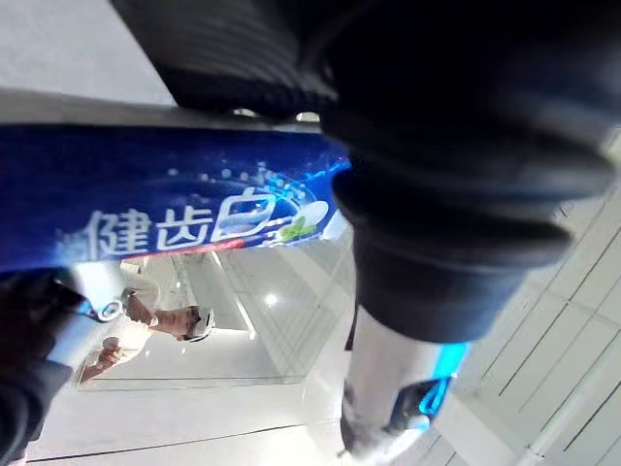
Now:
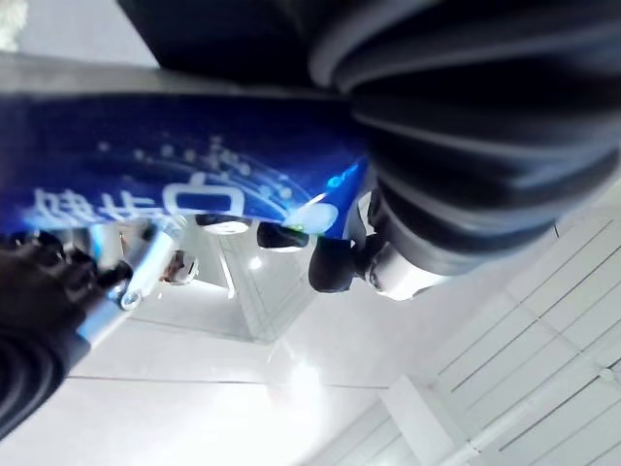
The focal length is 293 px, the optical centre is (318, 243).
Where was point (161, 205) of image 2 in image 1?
moved
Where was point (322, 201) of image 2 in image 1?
moved
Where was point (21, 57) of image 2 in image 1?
moved
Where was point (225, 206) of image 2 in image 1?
moved
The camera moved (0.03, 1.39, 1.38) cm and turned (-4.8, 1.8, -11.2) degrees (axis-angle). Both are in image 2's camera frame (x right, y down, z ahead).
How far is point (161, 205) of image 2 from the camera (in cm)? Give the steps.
Same point in image 1: it moved, so can't triangulate
Depth ~ 11.3 cm
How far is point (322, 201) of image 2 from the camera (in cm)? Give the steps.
Same point in image 1: it moved, so can't triangulate
Depth ~ 11.3 cm
